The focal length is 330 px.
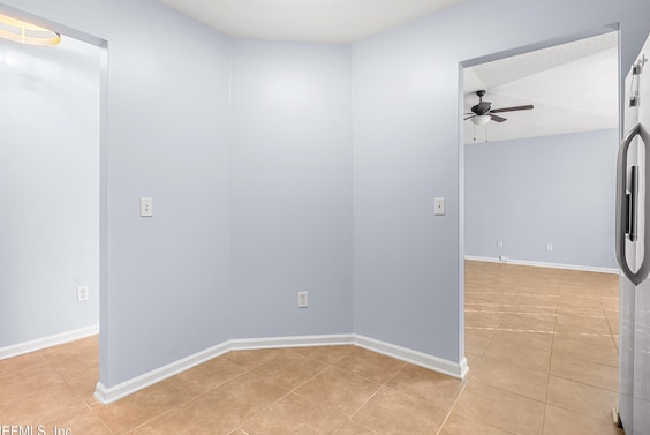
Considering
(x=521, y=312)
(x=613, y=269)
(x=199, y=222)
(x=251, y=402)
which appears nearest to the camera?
(x=251, y=402)

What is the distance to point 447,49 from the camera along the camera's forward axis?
7.15 feet

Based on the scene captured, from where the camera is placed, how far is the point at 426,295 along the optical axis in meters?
2.33

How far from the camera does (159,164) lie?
2.07 m

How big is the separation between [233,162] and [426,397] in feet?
6.75

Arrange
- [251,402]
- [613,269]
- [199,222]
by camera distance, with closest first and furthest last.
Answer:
[251,402]
[199,222]
[613,269]

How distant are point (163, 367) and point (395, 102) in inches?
95.4

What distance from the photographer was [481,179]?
691cm

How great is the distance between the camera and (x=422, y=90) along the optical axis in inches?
90.1

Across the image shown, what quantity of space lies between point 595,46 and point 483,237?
4.64 meters

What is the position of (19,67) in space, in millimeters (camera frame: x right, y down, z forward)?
(-2309, -1131, 2360)

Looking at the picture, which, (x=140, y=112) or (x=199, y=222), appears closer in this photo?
(x=140, y=112)

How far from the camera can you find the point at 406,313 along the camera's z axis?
2.43m

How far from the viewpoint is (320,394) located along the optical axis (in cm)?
197

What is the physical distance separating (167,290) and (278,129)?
1.41 metres

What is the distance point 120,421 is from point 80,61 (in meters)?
2.79

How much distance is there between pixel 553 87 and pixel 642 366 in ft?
12.4

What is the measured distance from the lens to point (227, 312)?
8.34 ft

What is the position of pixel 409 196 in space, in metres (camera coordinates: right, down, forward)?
(0.61, -0.15, 2.37)

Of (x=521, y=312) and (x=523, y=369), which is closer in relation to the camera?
(x=523, y=369)

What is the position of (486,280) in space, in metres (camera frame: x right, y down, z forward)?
(2.46, 0.96, 5.12)

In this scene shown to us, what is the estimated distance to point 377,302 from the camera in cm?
257

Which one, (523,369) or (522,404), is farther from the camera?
(523,369)
